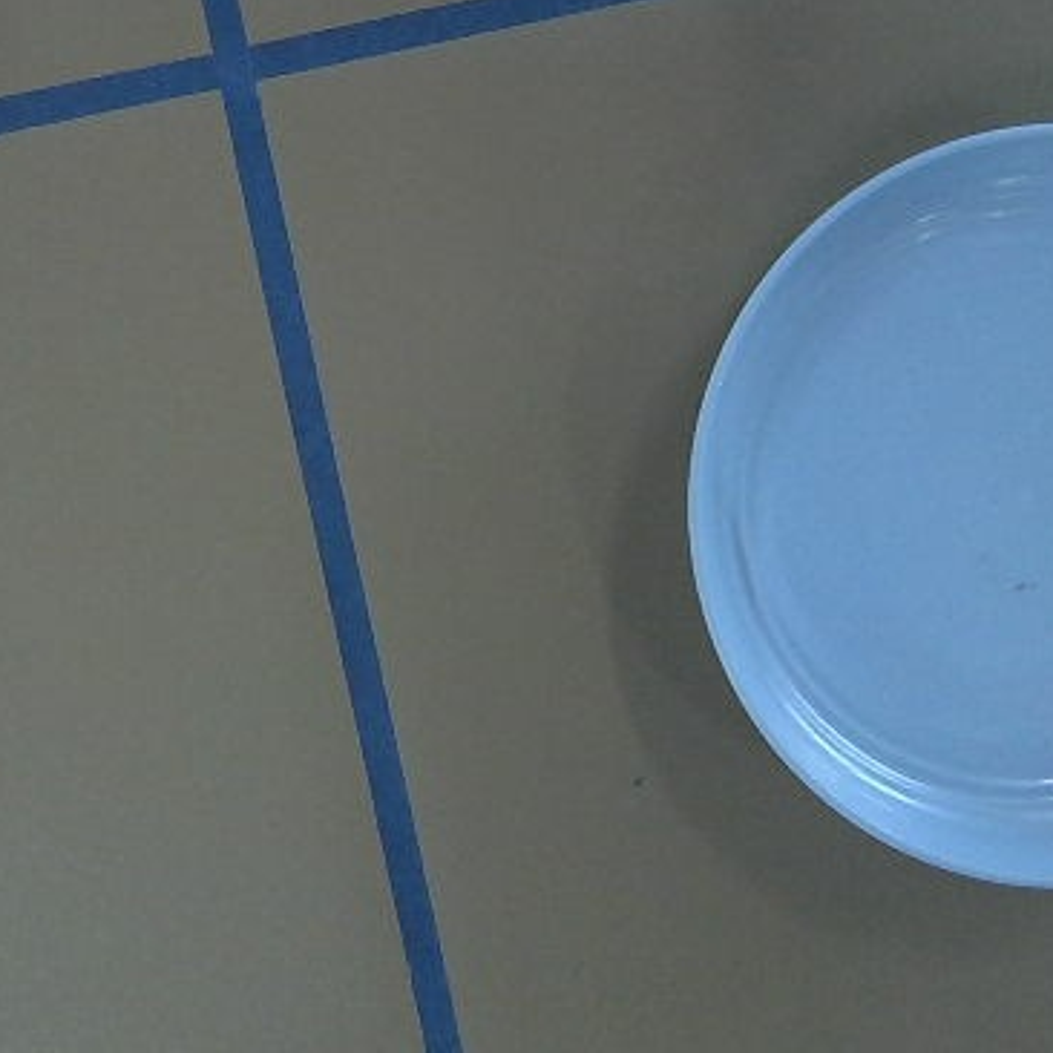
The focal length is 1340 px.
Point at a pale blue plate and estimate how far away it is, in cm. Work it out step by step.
Location: (1005, 484)
Edges: (1005, 130), (1005, 881)
Apparent size = 881 − 130 = 751 px
Actual size ≈ 20.3 cm
Distance from the camera = focal length × actual size / apparent size = 1340 × 20.3 / 751 = 36.2 cm
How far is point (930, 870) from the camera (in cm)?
38.3
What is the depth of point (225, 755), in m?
0.376
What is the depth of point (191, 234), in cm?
37.8
